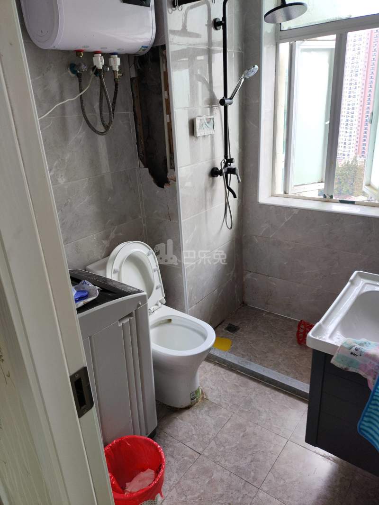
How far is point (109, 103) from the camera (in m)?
1.655
